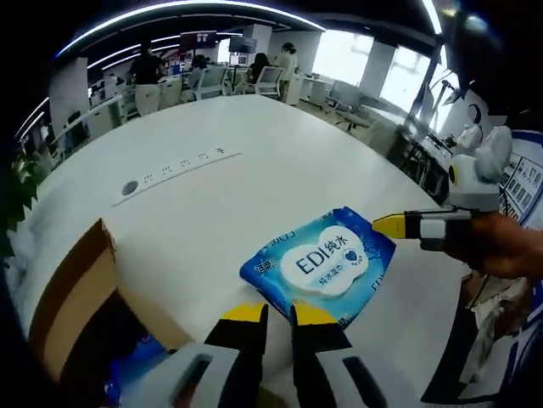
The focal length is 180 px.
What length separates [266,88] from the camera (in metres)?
2.11

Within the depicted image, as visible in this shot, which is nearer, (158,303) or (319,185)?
(158,303)

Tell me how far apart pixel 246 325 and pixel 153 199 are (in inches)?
10.79

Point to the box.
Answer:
(81, 297)

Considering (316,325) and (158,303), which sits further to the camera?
(158,303)

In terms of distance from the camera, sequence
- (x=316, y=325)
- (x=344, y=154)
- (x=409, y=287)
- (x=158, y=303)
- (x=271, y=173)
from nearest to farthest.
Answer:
(x=316, y=325) → (x=158, y=303) → (x=409, y=287) → (x=271, y=173) → (x=344, y=154)

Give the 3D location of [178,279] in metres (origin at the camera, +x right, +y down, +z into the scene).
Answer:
(-0.120, 0.069, 0.180)

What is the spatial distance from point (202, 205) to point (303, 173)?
20.4 centimetres

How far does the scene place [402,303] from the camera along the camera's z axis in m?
0.20

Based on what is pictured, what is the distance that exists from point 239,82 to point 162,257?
10.532ft

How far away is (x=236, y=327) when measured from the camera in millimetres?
78

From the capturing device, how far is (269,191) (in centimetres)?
29.9

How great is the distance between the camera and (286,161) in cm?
37.0

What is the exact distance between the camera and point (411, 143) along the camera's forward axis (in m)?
0.50

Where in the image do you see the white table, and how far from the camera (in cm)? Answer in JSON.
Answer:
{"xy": [212, 195], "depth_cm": 27.3}

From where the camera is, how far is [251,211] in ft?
0.87

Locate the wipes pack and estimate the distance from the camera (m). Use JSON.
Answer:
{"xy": [321, 270], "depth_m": 0.171}

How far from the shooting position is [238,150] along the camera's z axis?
375mm

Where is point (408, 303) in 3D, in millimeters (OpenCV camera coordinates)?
(197, 125, 199)

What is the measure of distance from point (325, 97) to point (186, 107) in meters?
3.76
